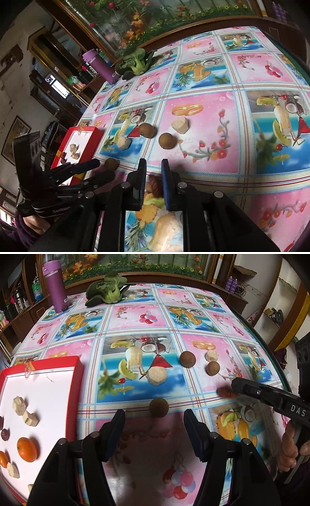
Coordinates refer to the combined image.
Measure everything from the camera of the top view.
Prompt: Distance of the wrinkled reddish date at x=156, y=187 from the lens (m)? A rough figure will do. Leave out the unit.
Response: 0.14

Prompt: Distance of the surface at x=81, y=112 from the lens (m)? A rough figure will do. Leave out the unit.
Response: 3.36

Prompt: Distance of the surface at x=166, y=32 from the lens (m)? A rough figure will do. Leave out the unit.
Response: 0.85

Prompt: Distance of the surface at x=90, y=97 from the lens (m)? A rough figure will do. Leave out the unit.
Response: 1.93

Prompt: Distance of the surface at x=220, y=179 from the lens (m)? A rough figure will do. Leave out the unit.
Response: 0.10

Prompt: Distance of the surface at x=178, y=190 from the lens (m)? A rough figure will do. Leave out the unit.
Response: 0.07

